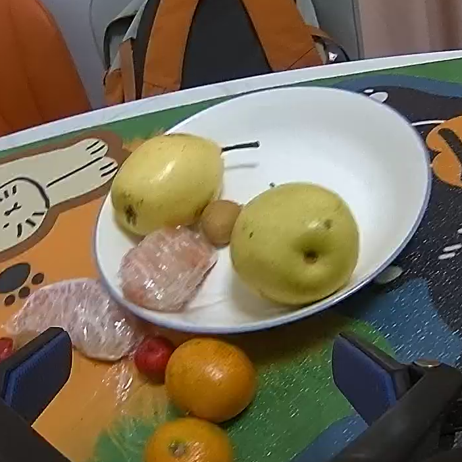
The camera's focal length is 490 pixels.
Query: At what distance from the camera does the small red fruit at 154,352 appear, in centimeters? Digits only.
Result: 25.1
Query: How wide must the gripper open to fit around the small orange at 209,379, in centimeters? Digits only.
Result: 4.2
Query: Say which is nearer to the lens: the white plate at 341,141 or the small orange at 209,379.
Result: small orange
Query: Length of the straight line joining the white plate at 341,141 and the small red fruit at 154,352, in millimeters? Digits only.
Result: 186
